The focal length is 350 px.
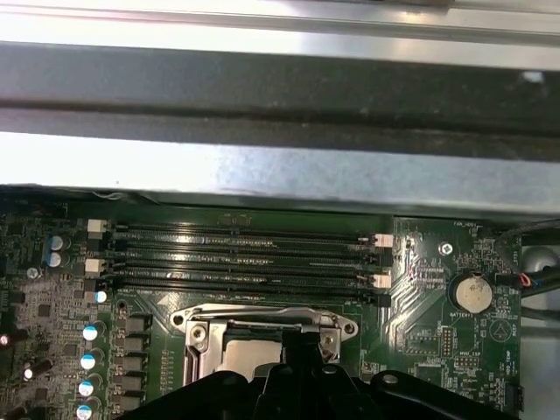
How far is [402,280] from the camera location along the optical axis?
19.2 cm

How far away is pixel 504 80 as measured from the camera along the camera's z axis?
4.4 centimetres

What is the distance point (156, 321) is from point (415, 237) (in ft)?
0.49

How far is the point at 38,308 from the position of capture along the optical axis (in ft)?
0.62

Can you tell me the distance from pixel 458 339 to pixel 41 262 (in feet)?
0.77

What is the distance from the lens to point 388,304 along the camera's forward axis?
0.573 feet

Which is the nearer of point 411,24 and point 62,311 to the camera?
point 62,311

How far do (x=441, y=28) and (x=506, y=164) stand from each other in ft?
0.74

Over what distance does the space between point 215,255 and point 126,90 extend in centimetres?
15.3

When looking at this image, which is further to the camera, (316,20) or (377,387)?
(316,20)

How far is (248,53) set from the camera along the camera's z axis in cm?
4.3

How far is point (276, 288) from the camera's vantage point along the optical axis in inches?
7.48

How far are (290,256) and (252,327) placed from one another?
0.142 feet

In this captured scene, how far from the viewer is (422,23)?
0.23m

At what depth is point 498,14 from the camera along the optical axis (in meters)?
0.23

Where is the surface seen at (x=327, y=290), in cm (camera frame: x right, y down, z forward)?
(2.7, 4.2, 19.0)

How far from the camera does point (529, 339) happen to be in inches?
8.09

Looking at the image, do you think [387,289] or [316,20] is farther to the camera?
[316,20]

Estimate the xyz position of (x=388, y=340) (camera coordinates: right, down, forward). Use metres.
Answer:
(0.061, 0.070, 0.190)

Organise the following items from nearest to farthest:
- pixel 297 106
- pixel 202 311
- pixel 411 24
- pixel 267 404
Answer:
pixel 297 106 → pixel 267 404 → pixel 202 311 → pixel 411 24

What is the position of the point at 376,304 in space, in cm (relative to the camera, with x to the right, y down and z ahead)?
(4.9, 4.6, 17.4)

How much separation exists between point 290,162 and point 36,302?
206mm

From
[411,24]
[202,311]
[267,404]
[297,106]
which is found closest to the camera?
[297,106]
